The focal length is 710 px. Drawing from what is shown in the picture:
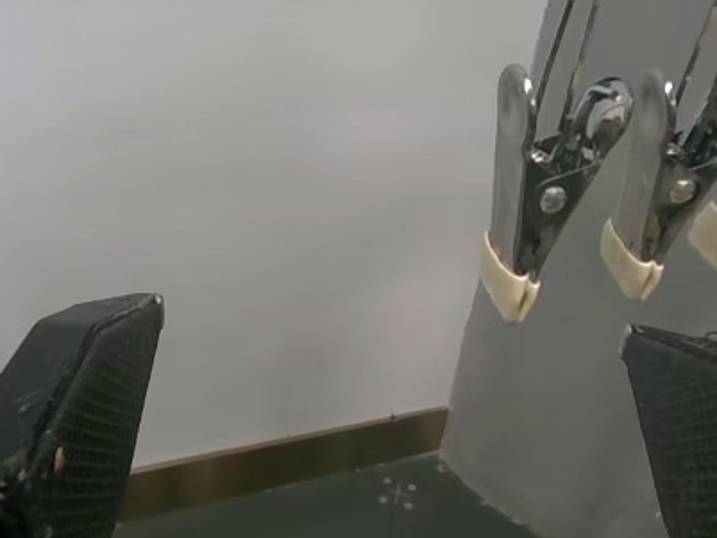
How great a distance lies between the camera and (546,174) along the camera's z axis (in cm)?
19.2

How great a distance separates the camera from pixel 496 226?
0.698ft

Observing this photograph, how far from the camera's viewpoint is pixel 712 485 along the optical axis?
8.2 cm

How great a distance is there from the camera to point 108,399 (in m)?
0.079

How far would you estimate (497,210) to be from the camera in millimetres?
209

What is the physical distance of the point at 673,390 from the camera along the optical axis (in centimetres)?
9.5

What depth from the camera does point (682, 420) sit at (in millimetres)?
91
